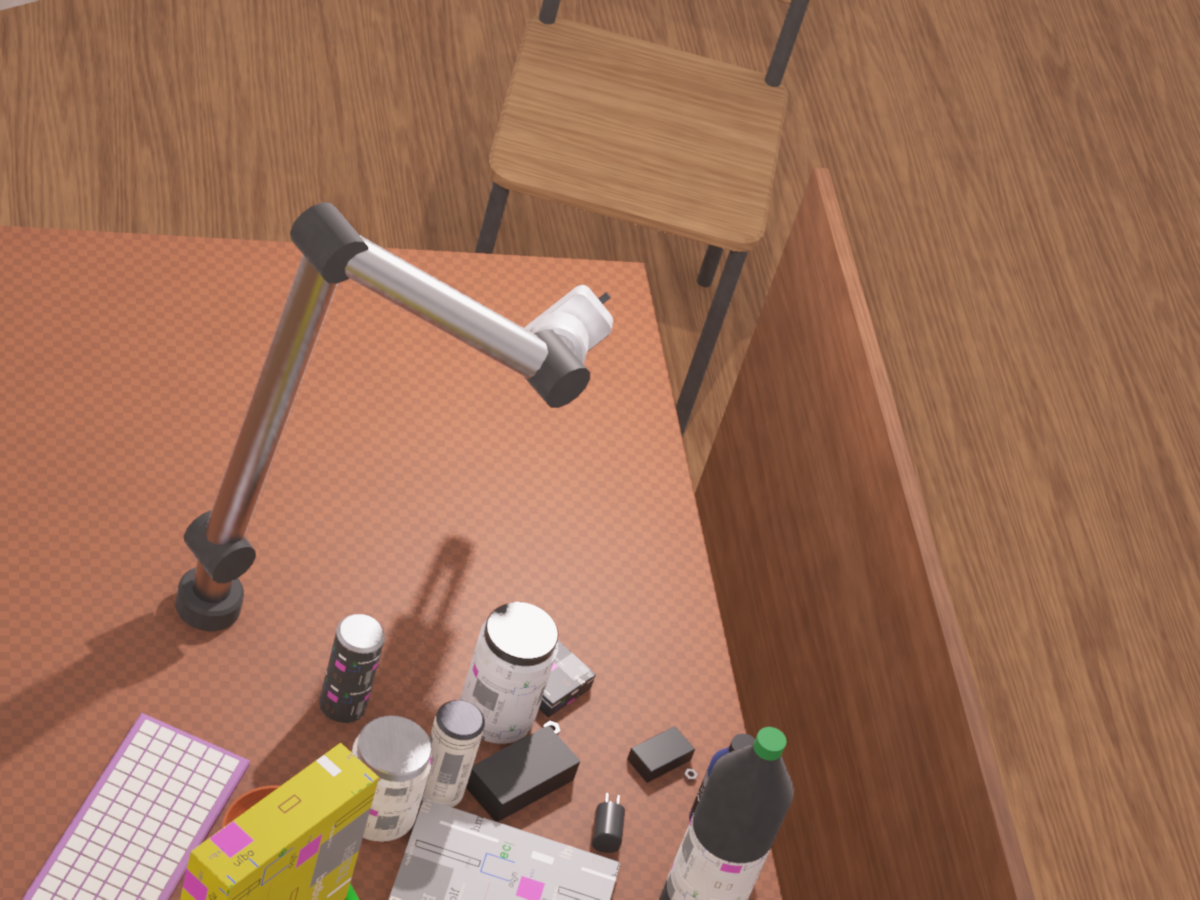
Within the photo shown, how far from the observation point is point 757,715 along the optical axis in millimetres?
3970

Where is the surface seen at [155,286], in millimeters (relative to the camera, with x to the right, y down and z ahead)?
(-549, -202, 3680)

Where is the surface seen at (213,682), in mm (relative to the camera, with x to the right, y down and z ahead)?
(-426, 257, 3288)

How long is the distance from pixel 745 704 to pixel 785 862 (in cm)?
26.9

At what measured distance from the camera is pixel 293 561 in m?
3.431

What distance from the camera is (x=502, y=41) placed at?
18.017ft

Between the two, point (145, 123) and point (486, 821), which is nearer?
point (486, 821)

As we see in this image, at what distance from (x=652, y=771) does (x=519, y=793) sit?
166mm

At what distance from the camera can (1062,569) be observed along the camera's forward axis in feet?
16.039

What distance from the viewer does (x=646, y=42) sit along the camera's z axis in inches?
190.48

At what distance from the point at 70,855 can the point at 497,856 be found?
1.485 feet

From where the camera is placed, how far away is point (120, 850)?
3.093 m

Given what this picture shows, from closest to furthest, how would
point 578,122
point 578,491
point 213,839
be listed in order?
point 213,839
point 578,491
point 578,122

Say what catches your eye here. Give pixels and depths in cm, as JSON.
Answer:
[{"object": "can", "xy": [453, 751], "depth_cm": 315.9}, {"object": "keyboard", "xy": [142, 818], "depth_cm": 312.6}]

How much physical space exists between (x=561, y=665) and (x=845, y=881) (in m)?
0.500

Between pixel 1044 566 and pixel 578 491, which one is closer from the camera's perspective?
pixel 578 491

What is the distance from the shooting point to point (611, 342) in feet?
12.437

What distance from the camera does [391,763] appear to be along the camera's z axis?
3113 mm
